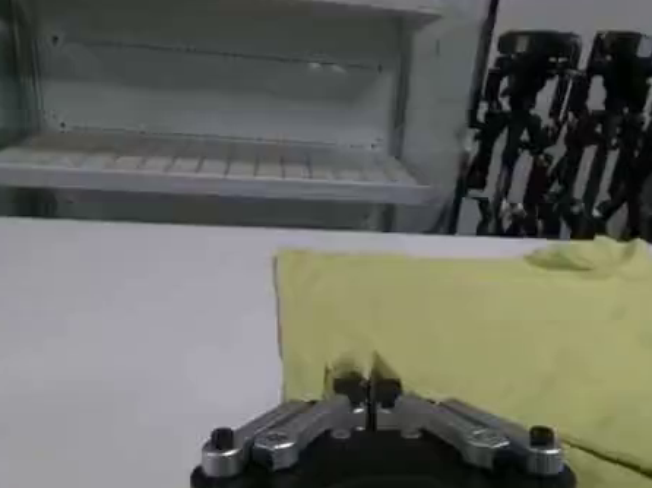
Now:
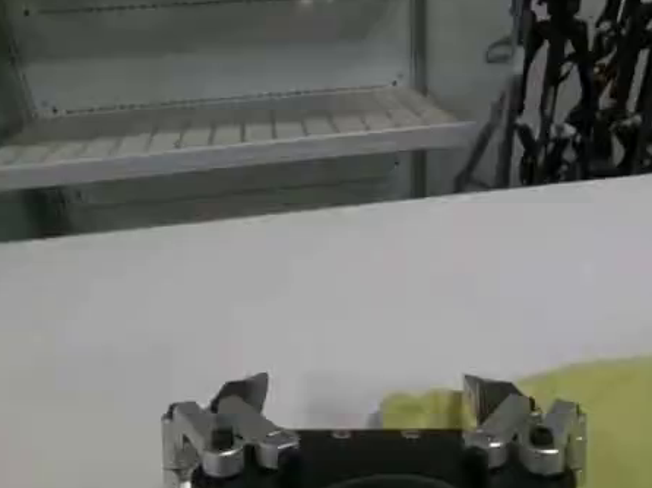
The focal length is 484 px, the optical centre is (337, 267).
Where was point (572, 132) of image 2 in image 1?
[521, 209]
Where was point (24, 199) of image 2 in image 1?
[18, 199]
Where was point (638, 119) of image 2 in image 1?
[582, 206]
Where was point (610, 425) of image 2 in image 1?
[426, 386]
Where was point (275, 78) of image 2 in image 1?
[268, 125]
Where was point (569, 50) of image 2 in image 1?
[524, 138]
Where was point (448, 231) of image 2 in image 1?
[365, 257]
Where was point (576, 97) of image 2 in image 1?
[526, 179]
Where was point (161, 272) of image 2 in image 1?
[127, 254]
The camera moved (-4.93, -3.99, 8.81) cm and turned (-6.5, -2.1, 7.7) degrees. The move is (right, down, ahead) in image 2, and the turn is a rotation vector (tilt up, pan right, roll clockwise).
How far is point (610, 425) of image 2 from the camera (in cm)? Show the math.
In image 1: (426, 386)
Lens distortion: small
With the camera's turn undone = (426, 386) rotated by (6.5, 2.1, -7.7) degrees = (454, 316)
Disparity in x = 454 - 610 = -156 px
Pixels from centre = 454 - 337 = 117 px
Depth = (focal length · move right - pixels from centre · move ahead) / disparity = (484 · (-4.93) - 117 · 8.81) / (-156) = (-2386.12 - 1030.77) / (-156) = -3416.89 / (-156) = 21.9 cm
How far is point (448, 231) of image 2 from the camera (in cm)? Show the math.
In image 1: (365, 257)
Lens distortion: small
With the camera's turn undone = (365, 257) rotated by (6.5, 2.1, -7.7) degrees = (378, 197)
Disparity in x = 378 - 448 = -70 px
Pixels from centre = 378 - 337 = 41 px
Depth = (focal length · move right - pixels from centre · move ahead) / disparity = (484 · (-4.93) - 41 · 8.81) / (-70) = (-2386.12 - 361.21) / (-70) = -2747.33 / (-70) = 39.2 cm
